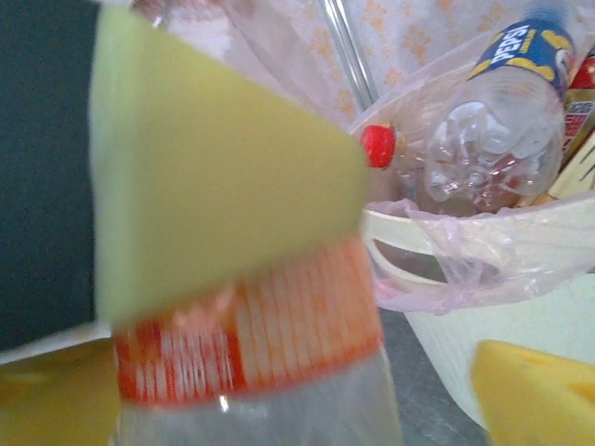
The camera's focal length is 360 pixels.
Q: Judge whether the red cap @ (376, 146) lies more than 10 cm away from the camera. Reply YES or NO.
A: YES.
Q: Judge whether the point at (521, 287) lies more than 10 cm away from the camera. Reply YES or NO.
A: YES.
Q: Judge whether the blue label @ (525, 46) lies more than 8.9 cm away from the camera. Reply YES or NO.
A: YES.
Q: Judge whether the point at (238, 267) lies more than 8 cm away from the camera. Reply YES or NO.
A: NO.
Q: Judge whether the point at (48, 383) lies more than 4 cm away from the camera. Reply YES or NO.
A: YES.
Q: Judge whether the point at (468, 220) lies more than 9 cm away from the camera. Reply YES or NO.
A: YES.
